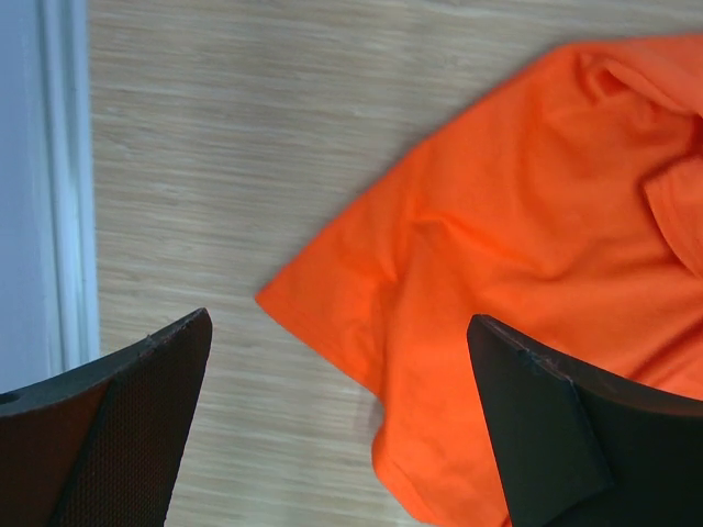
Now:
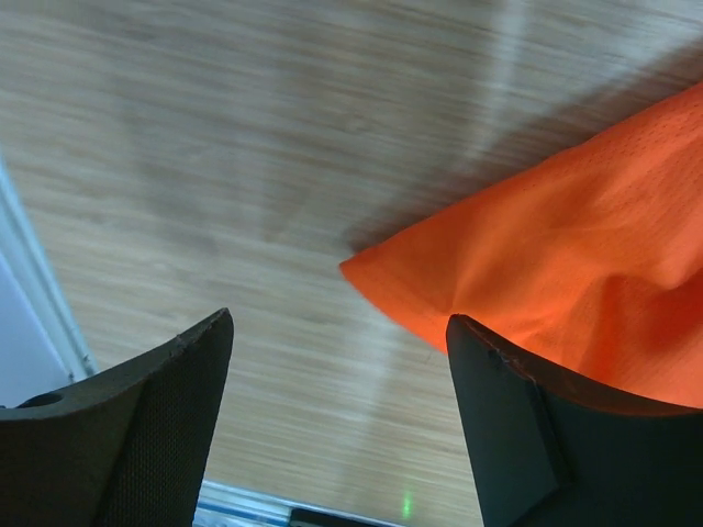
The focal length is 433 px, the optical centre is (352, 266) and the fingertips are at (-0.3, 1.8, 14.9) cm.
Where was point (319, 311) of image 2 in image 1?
[247, 338]
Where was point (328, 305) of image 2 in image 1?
[253, 332]
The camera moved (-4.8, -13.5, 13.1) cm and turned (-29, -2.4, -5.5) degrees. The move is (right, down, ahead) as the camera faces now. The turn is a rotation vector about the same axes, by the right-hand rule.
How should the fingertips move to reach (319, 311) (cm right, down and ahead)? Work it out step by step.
Match in image 1: (247, 338)
Lens distortion: small
Without the rotation = (247, 338) rotated by (29, 2.4, 5.5) degrees = (266, 102)
Parallax in y = 102 - 311 = -209 px
Pixels from centre = 102 - 266 = -164 px
Depth = (focal length × move down - pixels from centre × move ahead) / parallax = (433 × (-13.5) - (-164) × 13.1) / (-209) = (-5845.5 - (-2148.4)) / (-209) = -3697.1 / (-209) = 17.7 cm
Right of the camera = (x - centre x) × depth / focal length = (319 - 352) × 17.7 / 433 = -1.3 cm
Down from the camera = (y - centre y) × depth / focal length = (311 - 266) × 17.7 / 433 = 1.8 cm
From the fingertips = (right, down, depth) - fingertips = (-1.3, 1.8, 17.7) - (-0.3, 1.8, 14.9) = (-1.0, 0.0, 2.8) cm
Between the fingers? no
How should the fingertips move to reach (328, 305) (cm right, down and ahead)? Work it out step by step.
Match in image 1: (253, 332)
Lens distortion: small
Without the rotation = (253, 332) rotated by (29, 2.4, 5.5) degrees = (272, 96)
Parallax in y = 96 - 305 = -209 px
Pixels from centre = 96 - 266 = -170 px
Depth = (focal length × move down - pixels from centre × move ahead) / parallax = (433 × (-13.5) - (-170) × 13.1) / (-209) = (-5845.5 - (-2227)) / (-209) = -3618.5 / (-209) = 17.3 cm
Right of the camera = (x - centre x) × depth / focal length = (328 - 352) × 17.3 / 433 = -1.0 cm
Down from the camera = (y - centre y) × depth / focal length = (305 - 266) × 17.3 / 433 = 1.6 cm
From the fingertips = (right, down, depth) - fingertips = (-1.0, 1.6, 17.3) - (-0.3, 1.8, 14.9) = (-0.7, -0.2, 2.4) cm
Between the fingers? no
